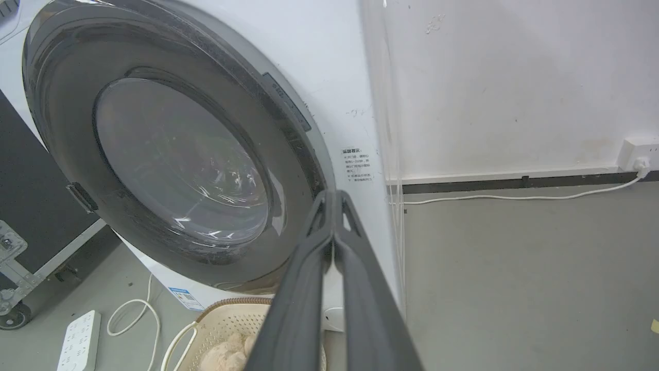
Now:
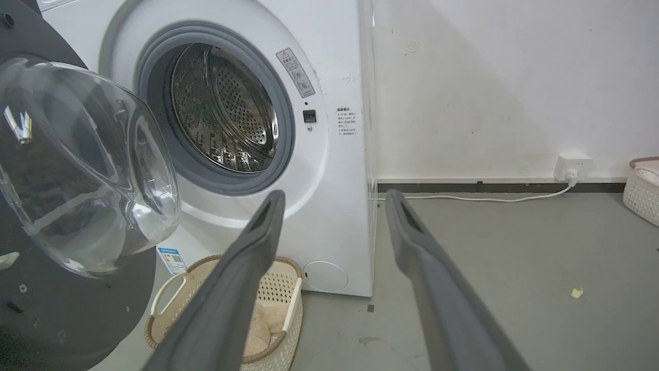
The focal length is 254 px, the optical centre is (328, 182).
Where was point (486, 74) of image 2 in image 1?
[534, 48]
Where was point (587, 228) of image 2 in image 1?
out of view
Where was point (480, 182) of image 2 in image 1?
[525, 177]
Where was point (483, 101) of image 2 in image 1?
[530, 81]
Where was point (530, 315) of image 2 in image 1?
[598, 358]
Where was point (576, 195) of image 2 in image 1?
[644, 185]
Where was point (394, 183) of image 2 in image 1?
[421, 184]
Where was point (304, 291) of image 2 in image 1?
[326, 332]
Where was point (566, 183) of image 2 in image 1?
[634, 173]
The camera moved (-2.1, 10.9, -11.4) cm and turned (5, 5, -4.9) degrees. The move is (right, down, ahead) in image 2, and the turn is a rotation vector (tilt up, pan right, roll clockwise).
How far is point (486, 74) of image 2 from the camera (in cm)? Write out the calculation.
Match in image 1: (534, 48)
Lens distortion: too large to triangulate
Estimated depth ~ 80.1 cm
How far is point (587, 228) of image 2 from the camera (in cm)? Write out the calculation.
Match in image 1: out of view, so can't triangulate
Estimated depth ~ 76.0 cm
